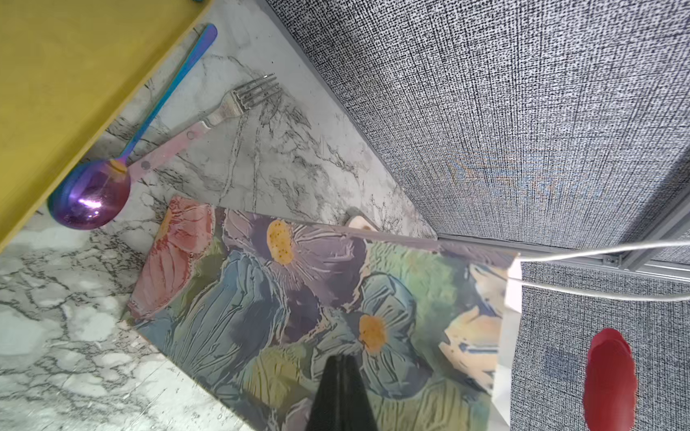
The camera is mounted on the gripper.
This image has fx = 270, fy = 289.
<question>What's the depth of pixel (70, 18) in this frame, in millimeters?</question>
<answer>approx. 180 millimeters</answer>
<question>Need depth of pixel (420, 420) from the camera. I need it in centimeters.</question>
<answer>approx. 10.5 centimeters</answer>
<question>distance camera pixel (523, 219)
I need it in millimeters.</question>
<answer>approx. 716 millimeters</answer>
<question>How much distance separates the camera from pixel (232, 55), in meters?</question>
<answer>approx. 0.285 meters</answer>
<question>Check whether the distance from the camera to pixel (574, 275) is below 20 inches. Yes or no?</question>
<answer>no</answer>
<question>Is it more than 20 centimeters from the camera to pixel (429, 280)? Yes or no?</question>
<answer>no</answer>
